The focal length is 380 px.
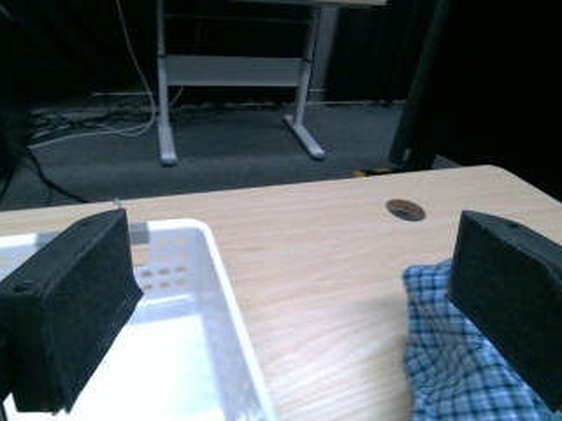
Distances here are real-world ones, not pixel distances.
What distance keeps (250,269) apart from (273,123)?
6.672ft

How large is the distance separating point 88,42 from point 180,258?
6.590ft

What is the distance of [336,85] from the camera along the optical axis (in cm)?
265.9

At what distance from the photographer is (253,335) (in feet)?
1.027

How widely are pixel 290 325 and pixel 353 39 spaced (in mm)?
2510

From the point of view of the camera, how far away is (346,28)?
2.427 meters

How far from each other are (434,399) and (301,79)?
1.983 metres

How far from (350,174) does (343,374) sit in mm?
1667

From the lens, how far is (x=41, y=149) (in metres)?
1.744

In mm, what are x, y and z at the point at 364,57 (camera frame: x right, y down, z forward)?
(555, -1029, 2583)

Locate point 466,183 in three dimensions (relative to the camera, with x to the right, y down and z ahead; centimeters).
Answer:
(27.8, -4.1, 59.0)

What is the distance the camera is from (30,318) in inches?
2.35

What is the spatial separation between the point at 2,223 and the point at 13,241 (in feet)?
0.514

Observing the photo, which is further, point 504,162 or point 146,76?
point 146,76

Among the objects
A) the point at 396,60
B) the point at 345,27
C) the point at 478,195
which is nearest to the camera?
the point at 478,195

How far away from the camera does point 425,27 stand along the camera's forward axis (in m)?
2.559

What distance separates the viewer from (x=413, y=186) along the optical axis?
56.2cm

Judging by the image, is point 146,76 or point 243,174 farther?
point 146,76

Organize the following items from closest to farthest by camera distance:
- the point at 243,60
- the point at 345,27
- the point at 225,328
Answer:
the point at 225,328
the point at 243,60
the point at 345,27

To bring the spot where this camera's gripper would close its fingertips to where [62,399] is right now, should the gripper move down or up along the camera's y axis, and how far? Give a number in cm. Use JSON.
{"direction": "down", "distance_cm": 2.6}

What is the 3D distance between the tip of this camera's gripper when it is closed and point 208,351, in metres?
0.213

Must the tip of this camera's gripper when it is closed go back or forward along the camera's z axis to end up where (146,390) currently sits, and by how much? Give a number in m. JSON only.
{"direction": "forward", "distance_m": 0.147}

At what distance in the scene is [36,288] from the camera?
0.060 metres

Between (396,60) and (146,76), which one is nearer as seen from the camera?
(146,76)

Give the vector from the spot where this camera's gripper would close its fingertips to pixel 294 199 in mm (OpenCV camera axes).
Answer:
(14, -22, 377)

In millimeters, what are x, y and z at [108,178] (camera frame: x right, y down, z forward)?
(-758, -142, 1624)

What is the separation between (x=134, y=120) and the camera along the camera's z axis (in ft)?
6.984
